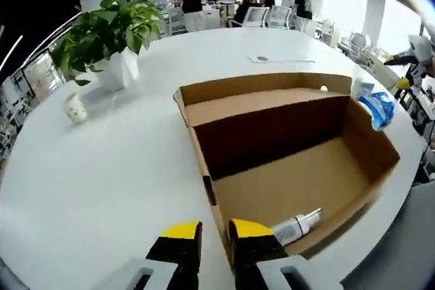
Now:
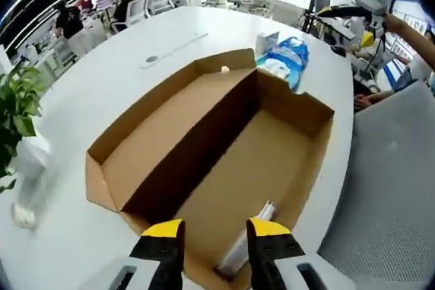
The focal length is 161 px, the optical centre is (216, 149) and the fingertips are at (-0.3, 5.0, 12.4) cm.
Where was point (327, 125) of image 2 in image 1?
[389, 170]
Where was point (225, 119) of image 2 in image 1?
[309, 122]
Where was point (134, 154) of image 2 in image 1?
[218, 108]
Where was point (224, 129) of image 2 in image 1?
[304, 132]
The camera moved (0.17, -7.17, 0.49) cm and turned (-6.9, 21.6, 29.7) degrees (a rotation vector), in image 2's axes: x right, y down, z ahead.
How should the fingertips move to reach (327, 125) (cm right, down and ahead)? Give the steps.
Match in image 1: (389, 170)
Lens distortion: too large to triangulate
Estimated depth ≈ 21.5 cm
Right of the camera ≈ 18.0 cm
Down from the camera ≈ -4.0 cm
From the fingertips = (right, down, depth) - fingertips = (18.0, -4.0, 21.5) - (-0.3, 5.0, 12.4) = (18.3, -9.0, 9.1) cm
Between the fingers? no
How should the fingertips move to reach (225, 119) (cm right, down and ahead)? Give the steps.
Match in image 1: (309, 122)
Lens distortion: too large to triangulate
Estimated depth ≈ 24.2 cm
Right of the camera = (x - centre x) · depth / focal length = (225 - 216) · 24.2 / 161 = 1.4 cm
Down from the camera = (y - centre y) · depth / focal length = (119 - 149) · 24.2 / 161 = -4.5 cm
From the fingertips = (right, down, depth) - fingertips = (1.4, -4.5, 24.2) - (-0.3, 5.0, 12.4) = (1.7, -9.5, 11.8) cm
Between the fingers? no
